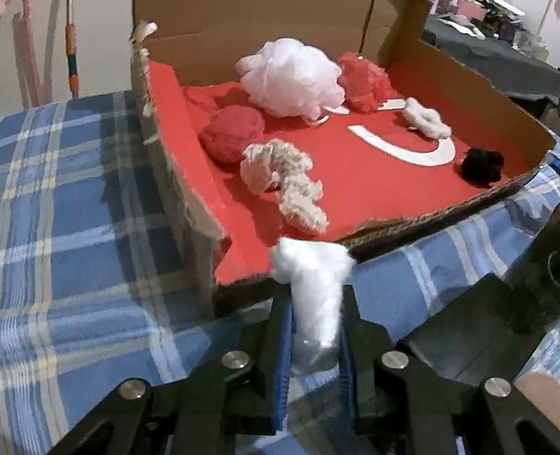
(1) What distance is the white cotton wad at pixel (313, 291) from the camera at? Measure in cm.
Solution: 11.2 cm.
(2) Tell me the distance from the viewpoint to the black box at pixel (467, 335). Measure in cm.
Solution: 10.4 cm.
(3) Where along the depth axis is the spot at pixel (334, 324), counting from the camera? Measure in cm.
Solution: 10.7 cm.
(4) Measure the white cotton wad at pixel (313, 291) to the spot at pixel (119, 126), straight line. Measure in cm.
Solution: 24.9 cm.
(5) Looking at this photo, what's the depth of the spot at pixel (435, 5)? Measure in cm.
Solution: 111.9 cm.
